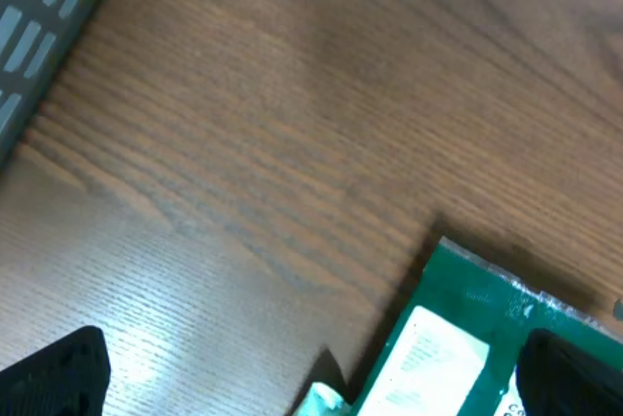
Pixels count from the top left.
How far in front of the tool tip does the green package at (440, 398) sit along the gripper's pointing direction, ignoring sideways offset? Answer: 0.123 m
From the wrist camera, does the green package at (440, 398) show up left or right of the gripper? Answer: right
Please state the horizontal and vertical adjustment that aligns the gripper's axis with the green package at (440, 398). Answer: 0.079 m right, 0.162 m down
